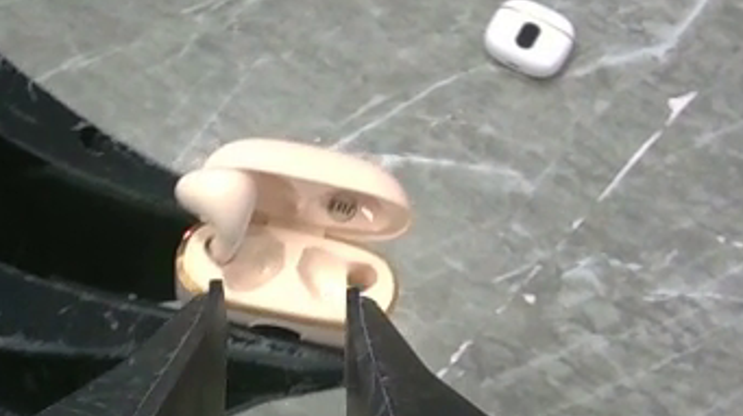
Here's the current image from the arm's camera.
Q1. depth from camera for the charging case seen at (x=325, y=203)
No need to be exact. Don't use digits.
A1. Twenty-one centimetres

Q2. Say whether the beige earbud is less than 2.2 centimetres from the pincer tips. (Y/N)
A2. N

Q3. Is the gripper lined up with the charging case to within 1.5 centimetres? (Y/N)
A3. N

